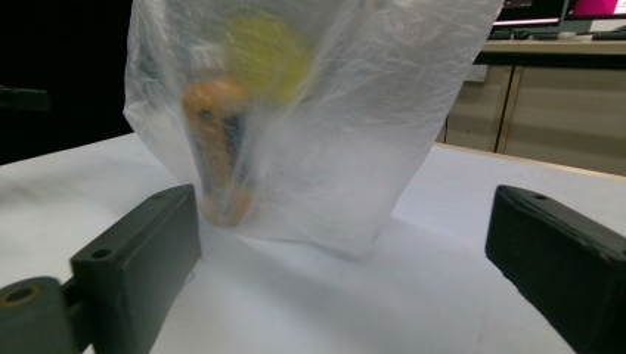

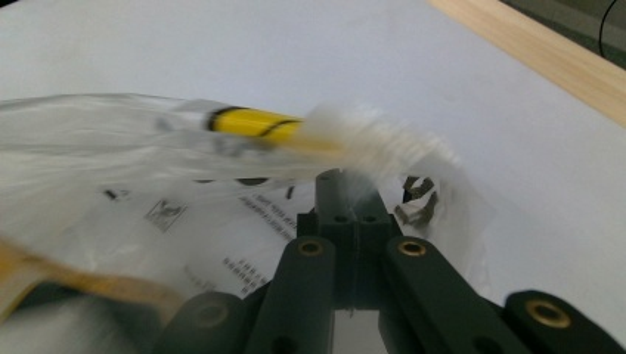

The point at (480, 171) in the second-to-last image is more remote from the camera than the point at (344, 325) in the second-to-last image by 194 mm.
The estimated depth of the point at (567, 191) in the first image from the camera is 360 mm.
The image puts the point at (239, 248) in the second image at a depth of 182 mm.
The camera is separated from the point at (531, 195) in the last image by 180 mm.
